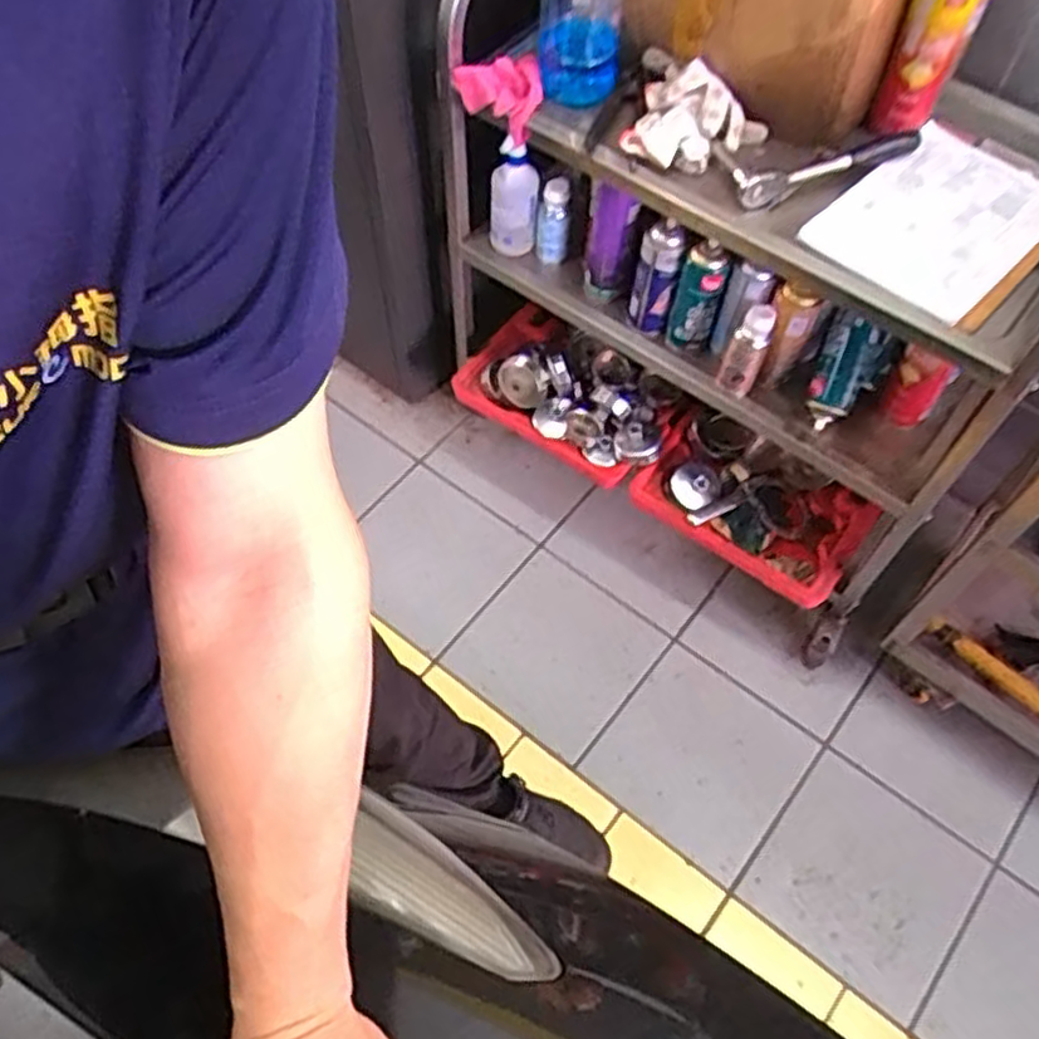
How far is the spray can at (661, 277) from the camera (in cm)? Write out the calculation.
Edge pixels: (671, 218), (640, 331)
True size across the view ≈ 16.8 cm
Apparent size = √((671 − 640)² + (331 − 218)²) = 117 px
Focal length ≈ 890 px
Distance = focal length × true size / apparent size = 890 × 16.8 / 117 = 127.8 cm
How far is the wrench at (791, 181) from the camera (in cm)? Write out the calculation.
Edge pixels: (713, 155), (921, 140)
True size across the view ≈ 26.3 cm
Apparent size = √((921 − 713)² + (155 − 140)²) = 209 px
Distance = focal length × true size / apparent size = 890 × 26.3 / 209 = 112.0 cm
